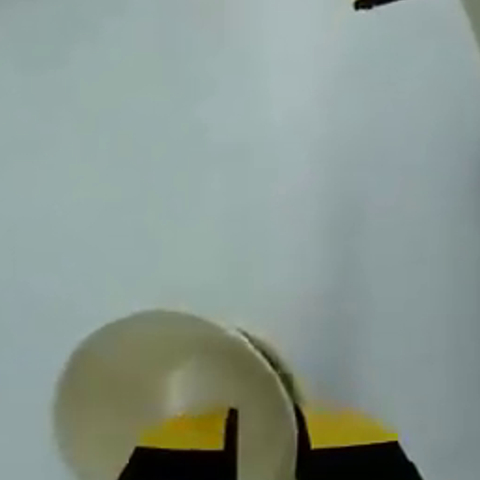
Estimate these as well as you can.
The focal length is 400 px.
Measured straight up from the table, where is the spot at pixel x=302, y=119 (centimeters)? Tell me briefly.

Relative to the table, the height of the spot at pixel x=302, y=119 is 0.0 cm.

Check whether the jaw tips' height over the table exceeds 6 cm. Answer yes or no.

yes

